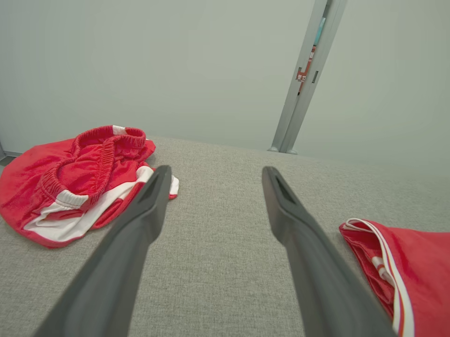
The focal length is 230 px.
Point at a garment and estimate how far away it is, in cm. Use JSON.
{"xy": [46, 187], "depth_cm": 20.8}
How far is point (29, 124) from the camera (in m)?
0.756
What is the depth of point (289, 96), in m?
0.686
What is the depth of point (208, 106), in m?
0.708
